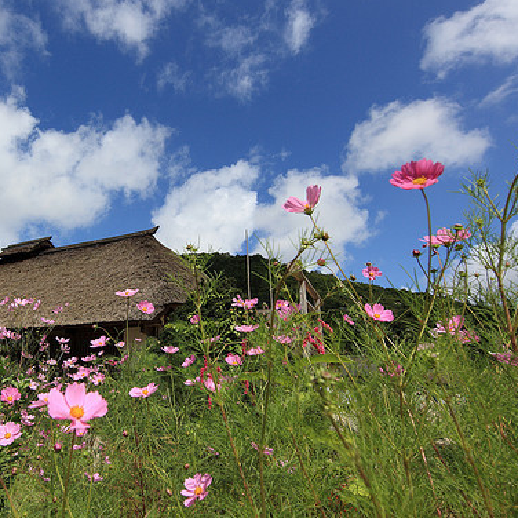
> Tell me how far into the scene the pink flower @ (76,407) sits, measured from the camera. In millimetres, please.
About 560 mm
